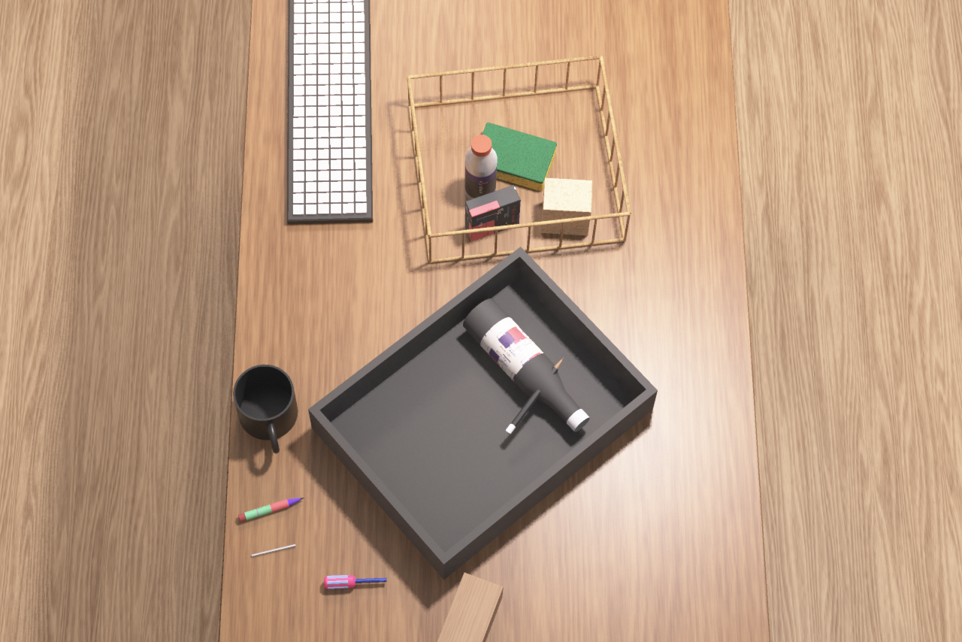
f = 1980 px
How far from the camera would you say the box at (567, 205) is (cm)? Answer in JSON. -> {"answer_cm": 294}
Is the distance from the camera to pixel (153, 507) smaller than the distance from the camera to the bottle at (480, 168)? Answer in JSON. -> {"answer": false}
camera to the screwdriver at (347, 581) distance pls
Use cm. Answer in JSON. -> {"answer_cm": 277}
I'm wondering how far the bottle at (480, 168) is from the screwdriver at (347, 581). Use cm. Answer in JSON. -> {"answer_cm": 64}
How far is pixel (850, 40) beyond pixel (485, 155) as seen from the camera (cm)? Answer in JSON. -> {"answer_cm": 118}
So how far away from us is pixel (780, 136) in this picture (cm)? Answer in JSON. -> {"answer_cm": 400}
